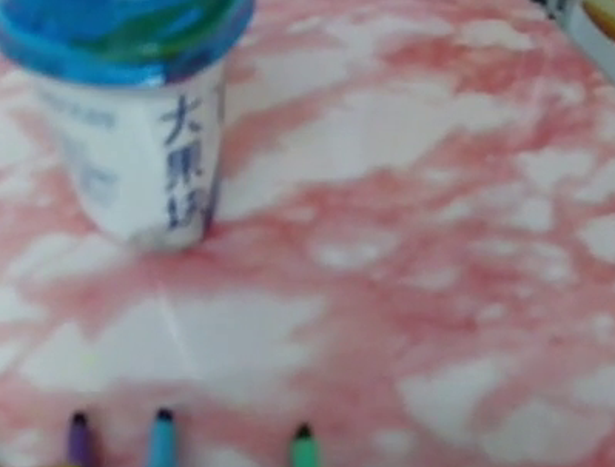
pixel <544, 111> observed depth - 33 cm.
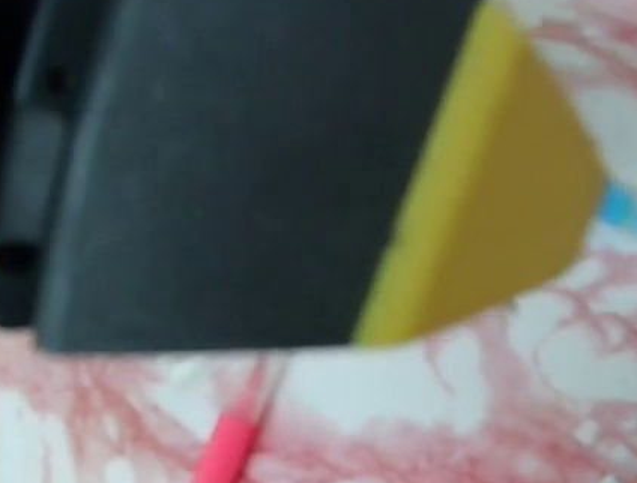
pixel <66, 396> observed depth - 29 cm.
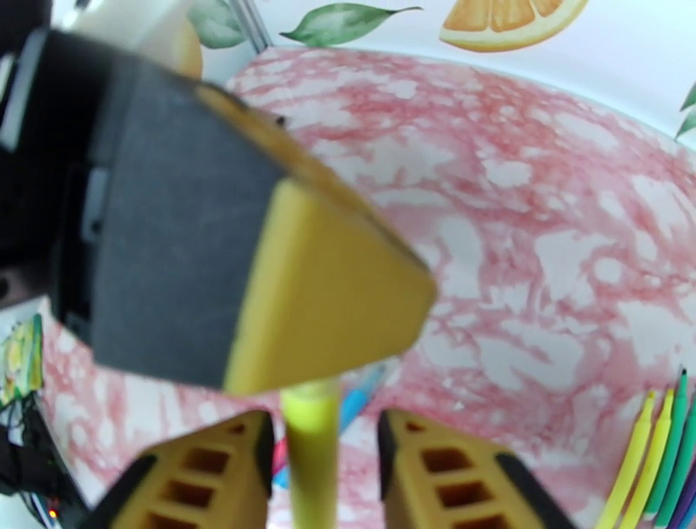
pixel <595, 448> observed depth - 17 cm.
